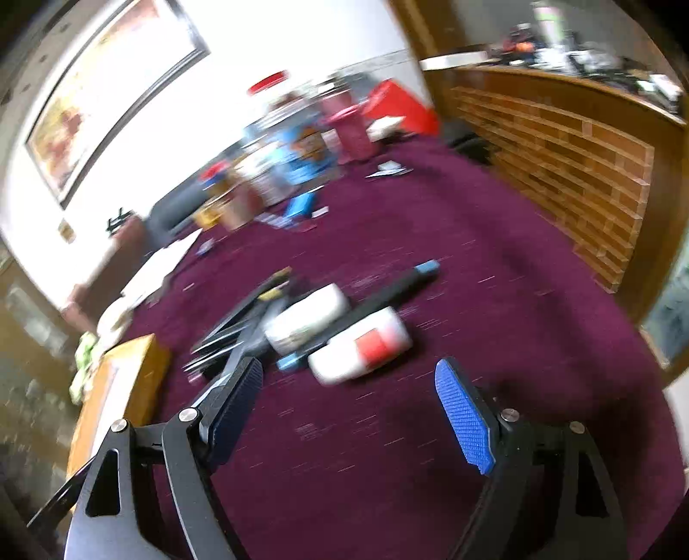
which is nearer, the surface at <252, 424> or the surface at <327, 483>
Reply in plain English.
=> Comparing the surface at <252, 424> with the surface at <327, 483>, the nearer to the camera is the surface at <327, 483>.
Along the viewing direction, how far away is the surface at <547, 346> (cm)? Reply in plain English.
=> The camera depth at the surface at <547, 346> is 14.1 cm.
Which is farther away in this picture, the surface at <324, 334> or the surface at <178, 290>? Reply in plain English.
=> Of the surface at <324, 334> and the surface at <178, 290>, the more remote from the camera is the surface at <178, 290>.
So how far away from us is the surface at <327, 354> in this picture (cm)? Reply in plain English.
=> The range from the camera to the surface at <327, 354> is 18.0 cm.
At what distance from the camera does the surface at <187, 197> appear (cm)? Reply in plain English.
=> The range from the camera to the surface at <187, 197> is 137.5 cm.
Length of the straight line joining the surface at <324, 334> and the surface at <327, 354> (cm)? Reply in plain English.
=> The surface at <324, 334> and the surface at <327, 354> are 3.3 cm apart.
